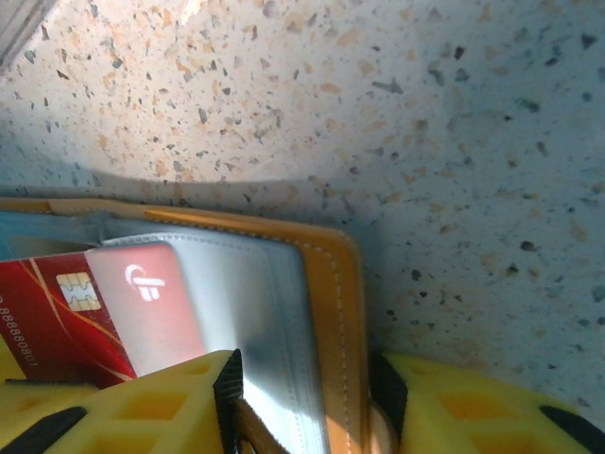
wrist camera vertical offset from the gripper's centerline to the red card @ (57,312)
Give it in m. 0.002 metres up
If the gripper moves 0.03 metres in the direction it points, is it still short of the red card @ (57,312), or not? no
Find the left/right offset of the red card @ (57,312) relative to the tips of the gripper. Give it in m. 0.075 metres left
